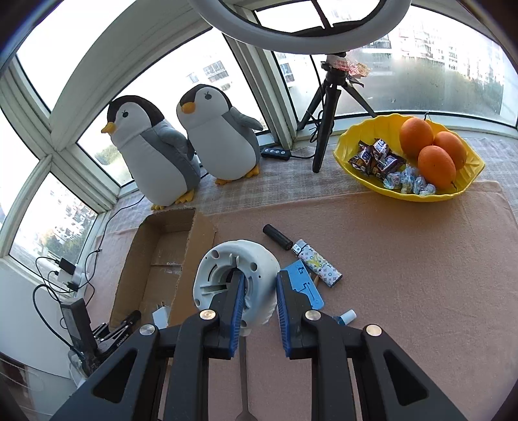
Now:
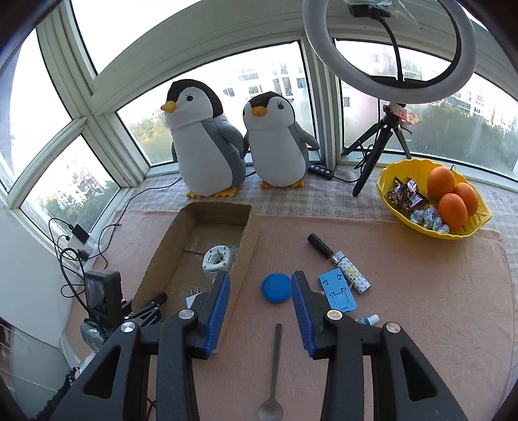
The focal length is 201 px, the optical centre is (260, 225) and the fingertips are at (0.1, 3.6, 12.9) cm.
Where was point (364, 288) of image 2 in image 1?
[333, 279]
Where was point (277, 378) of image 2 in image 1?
[248, 389]
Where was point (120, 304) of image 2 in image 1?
[91, 327]
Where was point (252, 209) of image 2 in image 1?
[197, 211]
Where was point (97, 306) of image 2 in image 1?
[74, 333]
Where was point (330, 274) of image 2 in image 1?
[290, 268]
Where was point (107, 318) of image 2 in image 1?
[82, 342]
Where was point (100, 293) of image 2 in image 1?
[72, 320]
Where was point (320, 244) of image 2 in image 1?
[275, 235]
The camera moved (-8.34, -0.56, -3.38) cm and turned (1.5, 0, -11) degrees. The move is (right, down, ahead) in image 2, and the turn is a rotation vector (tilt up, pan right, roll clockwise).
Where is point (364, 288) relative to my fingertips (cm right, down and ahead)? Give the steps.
In image 1: (333, 279)
Lens distortion: too large to triangulate
Estimated depth ~ 26.9 cm
Right of the camera ~ 16.1 cm
Down from the camera ~ 9.7 cm
From the fingertips = (right, down, depth) - fingertips = (16.1, 9.7, 26.9) - (0.1, 3.6, 12.9) = (16.0, 6.1, 14.0) cm
Would closing now pinch that exact spot? no
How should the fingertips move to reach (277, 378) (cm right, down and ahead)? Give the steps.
In image 1: (248, 389)
Lens distortion: too large to triangulate
Estimated depth ~ 22.9 cm
Right of the camera ~ 2.5 cm
Down from the camera ~ 22.3 cm
From the fingertips = (right, down, depth) - fingertips = (2.5, 22.3, 22.9) - (0.1, 3.6, 12.9) = (2.4, 18.7, 10.0) cm
Would closing now pinch that exact spot? no
